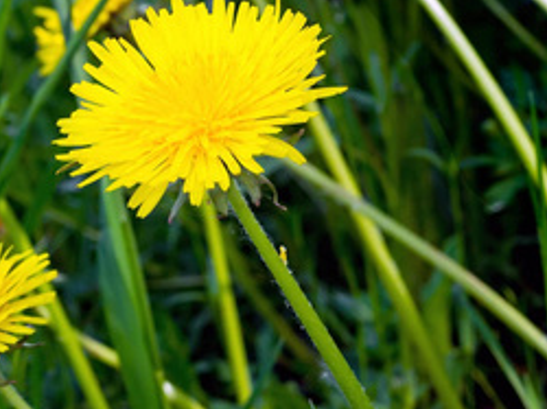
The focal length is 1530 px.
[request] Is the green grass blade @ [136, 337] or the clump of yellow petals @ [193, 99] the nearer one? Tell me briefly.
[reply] The clump of yellow petals is closer to the camera.
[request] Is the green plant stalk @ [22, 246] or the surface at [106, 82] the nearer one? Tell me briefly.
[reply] The surface at [106, 82] is closer to the camera.
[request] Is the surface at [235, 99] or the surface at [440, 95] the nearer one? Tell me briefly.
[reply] The surface at [235, 99] is closer to the camera.
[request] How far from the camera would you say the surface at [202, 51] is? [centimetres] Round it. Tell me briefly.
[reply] I'd estimate 22 cm.
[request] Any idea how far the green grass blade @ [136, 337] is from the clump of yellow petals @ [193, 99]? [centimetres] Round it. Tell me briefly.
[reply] 8 cm or so.
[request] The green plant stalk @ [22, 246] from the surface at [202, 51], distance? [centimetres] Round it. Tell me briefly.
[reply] Best guess: 9 cm.
